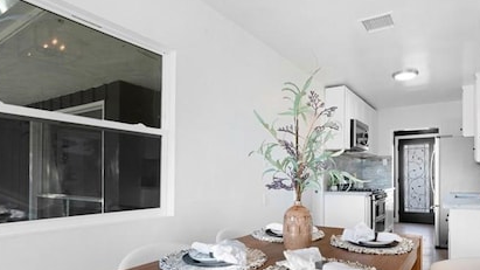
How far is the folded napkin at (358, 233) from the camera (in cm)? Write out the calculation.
Edges: (341, 235), (374, 231)
Physical span ≈ 17.4 cm
Apparent span = sqrt((374 - 341)^2 + (235 - 231)^2) = 33 px
Focal length ≈ 320 px
Distance = focal length * physical span / apparent span = 320 * 17.4 / 33 = 168.7 cm
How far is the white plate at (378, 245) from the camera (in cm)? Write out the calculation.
Edges: (351, 242), (399, 242)
Physical span ≈ 24.4 cm
Apparent span = 399 - 351 = 48 px
Distance = focal length * physical span / apparent span = 320 * 24.4 / 48 = 162.7 cm
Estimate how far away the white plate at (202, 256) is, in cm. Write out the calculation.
Edges: (188, 253), (216, 259)
Physical span ≈ 12.2 cm
Apparent span = sqrt((216 - 188)^2 + (259 - 253)^2) = 29 px
Distance = focal length * physical span / apparent span = 320 * 12.2 / 29 = 134.6 cm
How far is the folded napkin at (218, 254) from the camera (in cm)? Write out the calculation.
Edges: (189, 249), (247, 253)
Physical span ≈ 23.8 cm
Apparent span = sqrt((247 - 189)^2 + (253 - 249)^2) = 58 px
Distance = focal length * physical span / apparent span = 320 * 23.8 / 58 = 131.3 cm
